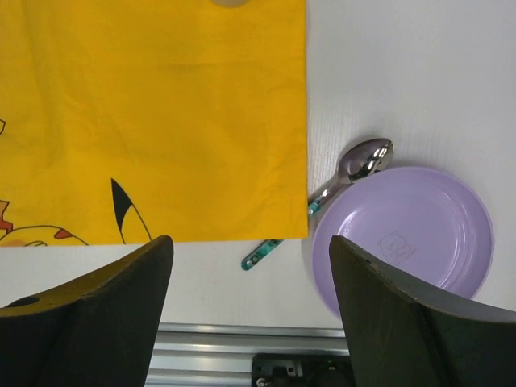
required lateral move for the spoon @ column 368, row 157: right
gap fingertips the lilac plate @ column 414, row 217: 27.5 cm
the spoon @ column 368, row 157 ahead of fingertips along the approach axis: 15.4 cm
